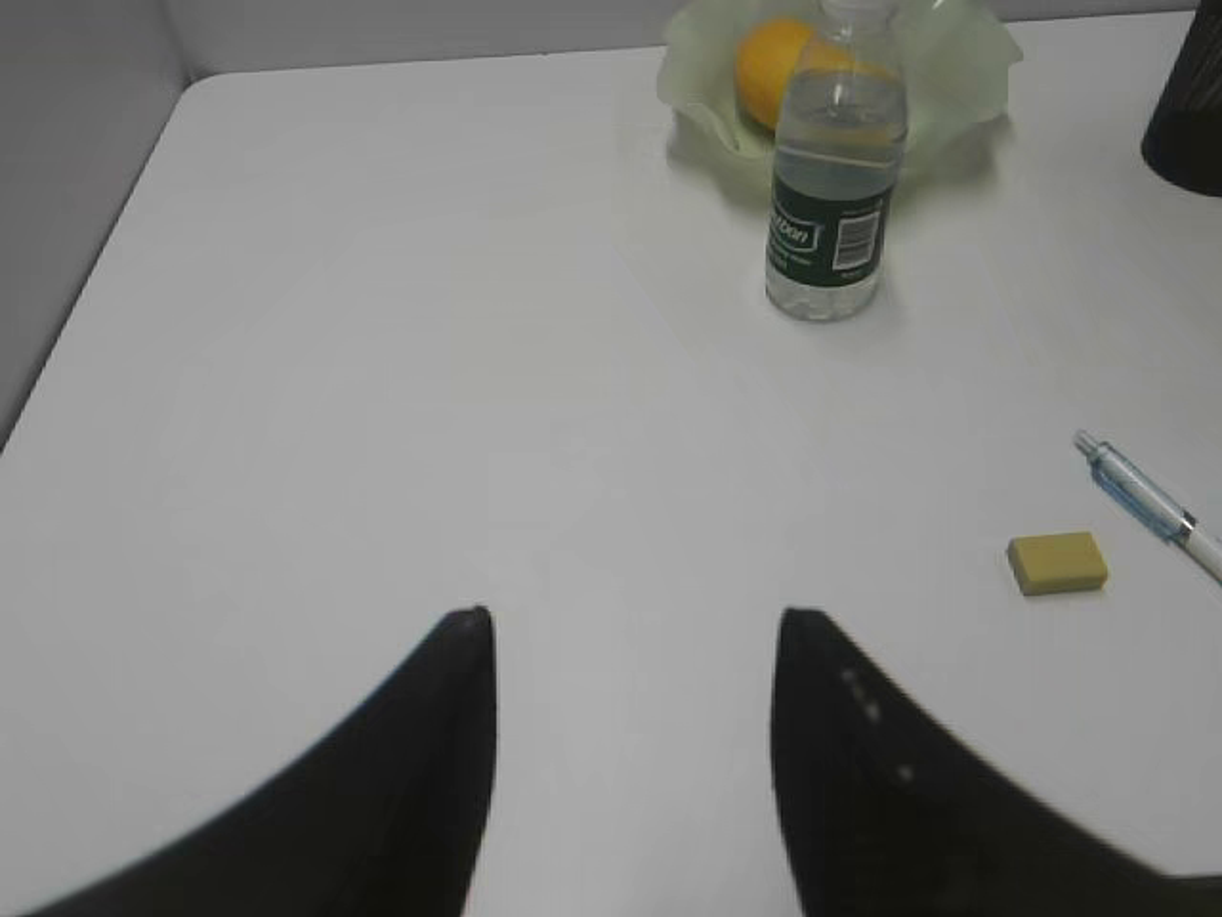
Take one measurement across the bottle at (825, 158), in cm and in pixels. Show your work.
Physical span ≈ 5.6 cm
Edge pixels: (776, 155), (900, 164)
Apparent span = sqrt((900 - 776)^2 + (164 - 155)^2) = 124 px
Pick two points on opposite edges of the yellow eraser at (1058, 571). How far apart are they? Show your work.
Physical span ≈ 2.2 cm
Edge pixels: (1055, 535), (1060, 591)
Apparent span = sqrt((1060 - 1055)^2 + (591 - 535)^2) = 56 px
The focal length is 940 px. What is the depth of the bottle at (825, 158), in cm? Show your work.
Depth = focal length * physical span / apparent span = 940 * 5.6 / 124 = 42.5 cm
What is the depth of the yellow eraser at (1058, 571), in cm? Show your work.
Depth = focal length * physical span / apparent span = 940 * 2.2 / 56 = 36.9 cm
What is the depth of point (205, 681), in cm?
37.6
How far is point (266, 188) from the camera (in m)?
0.59
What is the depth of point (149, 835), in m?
0.34
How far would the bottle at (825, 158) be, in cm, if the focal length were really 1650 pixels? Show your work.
Depth = focal length * physical span / apparent span = 1650 * 5.6 / 124 = 74.5 cm
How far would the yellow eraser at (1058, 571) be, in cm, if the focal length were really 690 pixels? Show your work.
Depth = focal length * physical span / apparent span = 690 * 2.2 / 56 = 27.1 cm
